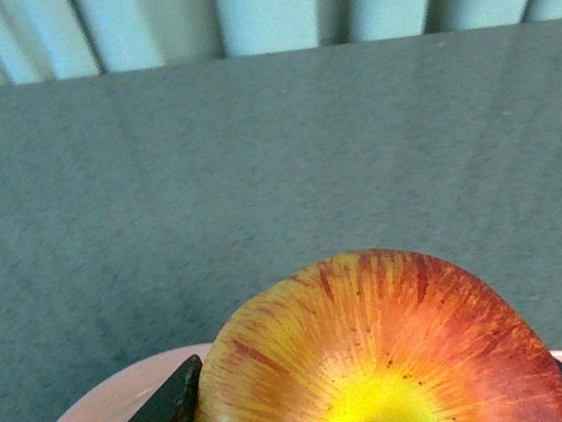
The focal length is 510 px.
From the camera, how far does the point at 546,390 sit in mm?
75

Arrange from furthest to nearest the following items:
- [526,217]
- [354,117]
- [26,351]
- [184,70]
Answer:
[184,70] → [354,117] → [526,217] → [26,351]

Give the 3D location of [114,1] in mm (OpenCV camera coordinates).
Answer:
(-138, -173, 449)

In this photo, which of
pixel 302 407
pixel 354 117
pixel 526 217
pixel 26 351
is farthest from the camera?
pixel 354 117

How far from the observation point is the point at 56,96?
47.9 cm

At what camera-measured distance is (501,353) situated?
76mm

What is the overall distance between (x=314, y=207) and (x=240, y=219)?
56mm

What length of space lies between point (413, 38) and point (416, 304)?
0.495m

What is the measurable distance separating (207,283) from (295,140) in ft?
0.501

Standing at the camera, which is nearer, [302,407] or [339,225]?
[302,407]

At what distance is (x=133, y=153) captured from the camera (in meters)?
0.427

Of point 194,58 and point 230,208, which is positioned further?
point 194,58

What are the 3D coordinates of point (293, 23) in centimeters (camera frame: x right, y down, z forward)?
(1.3, -17.5, 49.4)

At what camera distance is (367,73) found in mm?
489

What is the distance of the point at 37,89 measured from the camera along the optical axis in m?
0.486

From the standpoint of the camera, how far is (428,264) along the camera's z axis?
0.283 feet

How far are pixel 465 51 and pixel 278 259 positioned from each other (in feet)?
1.008

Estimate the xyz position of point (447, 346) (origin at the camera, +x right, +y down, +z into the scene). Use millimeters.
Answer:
(26, 21, 76)

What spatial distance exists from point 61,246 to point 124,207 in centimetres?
5.2

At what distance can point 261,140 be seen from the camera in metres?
0.433

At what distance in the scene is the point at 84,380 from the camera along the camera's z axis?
298 mm

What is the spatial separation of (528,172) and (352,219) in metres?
0.152

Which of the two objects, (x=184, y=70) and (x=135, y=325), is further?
(x=184, y=70)
